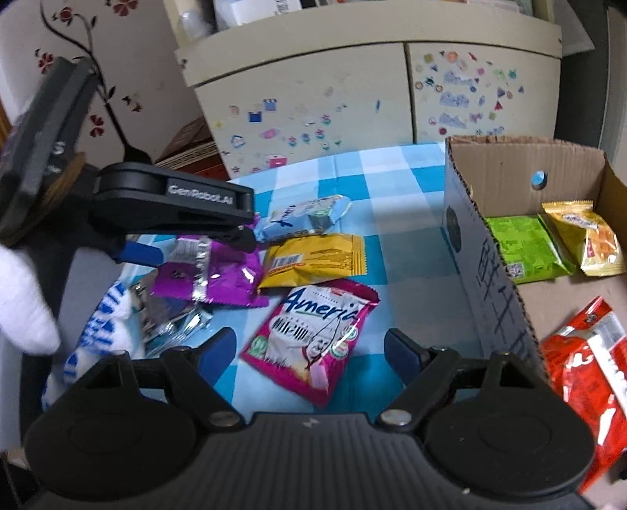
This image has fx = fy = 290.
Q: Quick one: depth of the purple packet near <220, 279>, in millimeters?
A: The depth is 220mm.
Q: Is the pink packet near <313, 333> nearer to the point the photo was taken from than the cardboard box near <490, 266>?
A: no
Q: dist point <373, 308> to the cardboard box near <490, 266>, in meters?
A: They're about 0.08m apart.
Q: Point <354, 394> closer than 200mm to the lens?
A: yes
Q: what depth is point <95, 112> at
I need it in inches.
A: Estimated at 27in.
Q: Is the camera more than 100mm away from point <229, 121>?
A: yes
